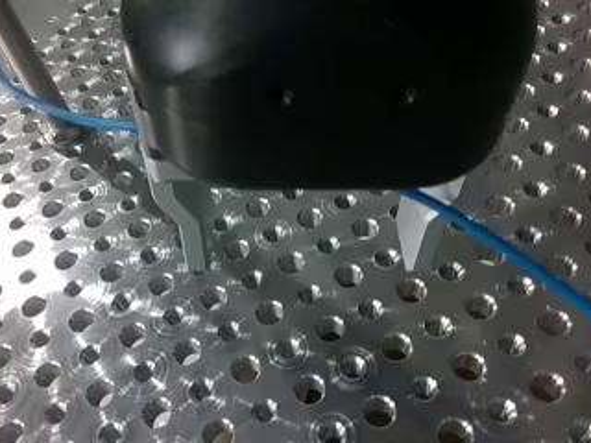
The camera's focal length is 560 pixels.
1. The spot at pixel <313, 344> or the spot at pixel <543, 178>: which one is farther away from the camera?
The spot at pixel <543, 178>
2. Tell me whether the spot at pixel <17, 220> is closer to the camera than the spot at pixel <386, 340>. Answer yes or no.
No
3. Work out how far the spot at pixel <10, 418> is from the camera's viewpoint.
16.6 centimeters
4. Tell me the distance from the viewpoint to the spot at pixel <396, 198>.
20.0 centimeters
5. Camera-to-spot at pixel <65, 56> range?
28.5 centimeters
